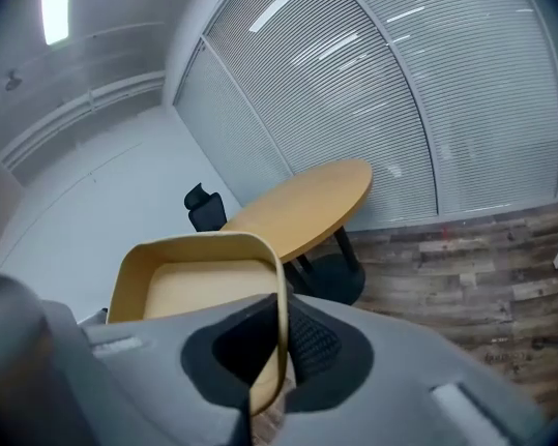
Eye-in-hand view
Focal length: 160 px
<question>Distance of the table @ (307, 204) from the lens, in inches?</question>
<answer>Around 27.0 inches.</answer>
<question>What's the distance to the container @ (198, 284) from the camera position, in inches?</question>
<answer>Around 5.8 inches.</answer>
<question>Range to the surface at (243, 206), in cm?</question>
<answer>Around 242.4 centimetres.</answer>
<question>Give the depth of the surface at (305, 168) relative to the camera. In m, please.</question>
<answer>Around 1.447 metres.</answer>
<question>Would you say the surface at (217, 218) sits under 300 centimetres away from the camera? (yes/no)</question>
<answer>Yes.</answer>
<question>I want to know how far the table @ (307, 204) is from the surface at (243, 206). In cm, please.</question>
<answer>Around 187.7 centimetres.</answer>
